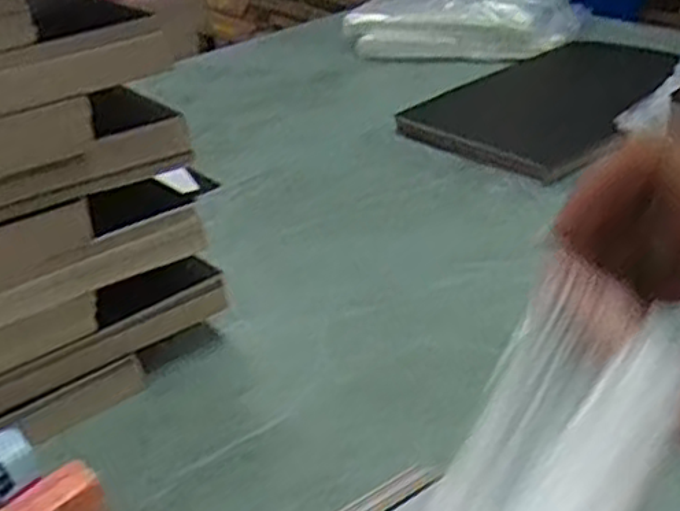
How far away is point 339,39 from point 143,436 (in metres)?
0.97

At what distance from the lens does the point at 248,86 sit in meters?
1.35

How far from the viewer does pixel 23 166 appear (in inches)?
23.09

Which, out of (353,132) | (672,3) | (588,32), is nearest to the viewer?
(353,132)

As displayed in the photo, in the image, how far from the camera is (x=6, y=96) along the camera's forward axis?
1.859 ft

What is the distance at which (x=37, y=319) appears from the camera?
0.63 metres

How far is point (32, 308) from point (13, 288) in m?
0.02

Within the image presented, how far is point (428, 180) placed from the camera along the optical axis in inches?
40.45

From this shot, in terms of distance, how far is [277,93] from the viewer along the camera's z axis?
1.32m

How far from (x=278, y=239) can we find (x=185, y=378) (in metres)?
0.25

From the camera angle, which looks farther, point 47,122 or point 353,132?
point 353,132

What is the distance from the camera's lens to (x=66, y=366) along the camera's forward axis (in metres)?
0.65

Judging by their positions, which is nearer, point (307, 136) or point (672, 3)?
point (307, 136)

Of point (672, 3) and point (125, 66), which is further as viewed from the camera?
point (672, 3)

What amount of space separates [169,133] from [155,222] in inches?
2.80

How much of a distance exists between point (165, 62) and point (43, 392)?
0.865 feet

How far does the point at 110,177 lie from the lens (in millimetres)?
611

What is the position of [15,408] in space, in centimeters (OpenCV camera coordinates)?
(-24.3, 11.5, 64.1)

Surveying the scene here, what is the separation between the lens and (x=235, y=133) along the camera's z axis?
121.9 centimetres

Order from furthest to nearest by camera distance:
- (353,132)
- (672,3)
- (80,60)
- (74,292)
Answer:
(672,3) > (353,132) > (74,292) > (80,60)

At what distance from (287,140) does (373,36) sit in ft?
1.03

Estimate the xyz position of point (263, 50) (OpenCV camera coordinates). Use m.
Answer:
(-0.130, -0.353, 1.468)

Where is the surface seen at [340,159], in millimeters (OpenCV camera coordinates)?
(1, -123, 1086)
